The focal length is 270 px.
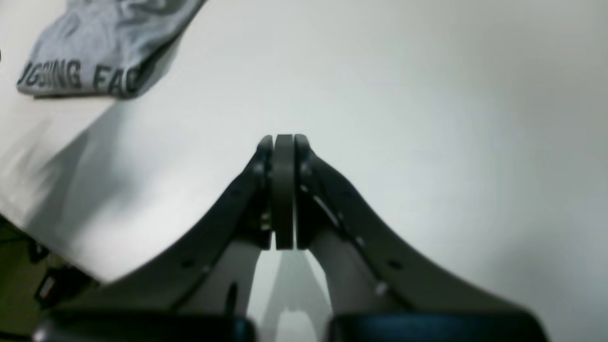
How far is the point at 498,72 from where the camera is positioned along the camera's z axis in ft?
0.718

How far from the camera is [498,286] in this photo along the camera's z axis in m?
0.169

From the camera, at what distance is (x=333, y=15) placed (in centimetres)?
27.5

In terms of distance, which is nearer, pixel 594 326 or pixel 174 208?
pixel 594 326

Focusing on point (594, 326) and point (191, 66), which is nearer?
point (594, 326)

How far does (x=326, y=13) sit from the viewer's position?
0.912 ft

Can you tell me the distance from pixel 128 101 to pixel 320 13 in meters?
0.225

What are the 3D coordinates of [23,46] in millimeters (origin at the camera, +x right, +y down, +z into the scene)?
(-386, -171, 362)

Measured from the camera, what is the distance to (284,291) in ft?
0.631

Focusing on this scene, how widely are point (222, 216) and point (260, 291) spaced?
14.5cm

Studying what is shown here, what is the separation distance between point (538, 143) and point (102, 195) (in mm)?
368

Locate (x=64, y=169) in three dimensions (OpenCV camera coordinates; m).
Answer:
(-0.244, -0.001, 0.272)

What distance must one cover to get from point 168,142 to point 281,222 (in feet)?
0.696

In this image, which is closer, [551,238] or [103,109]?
[551,238]

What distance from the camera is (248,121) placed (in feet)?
0.819

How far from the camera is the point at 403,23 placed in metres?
0.255

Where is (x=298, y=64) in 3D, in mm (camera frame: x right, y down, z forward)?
(-5, -104, 262)

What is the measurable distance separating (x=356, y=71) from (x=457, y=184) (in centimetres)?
13.1

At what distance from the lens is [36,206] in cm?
26.3

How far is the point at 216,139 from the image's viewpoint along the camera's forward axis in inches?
9.81

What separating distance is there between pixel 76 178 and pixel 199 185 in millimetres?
137
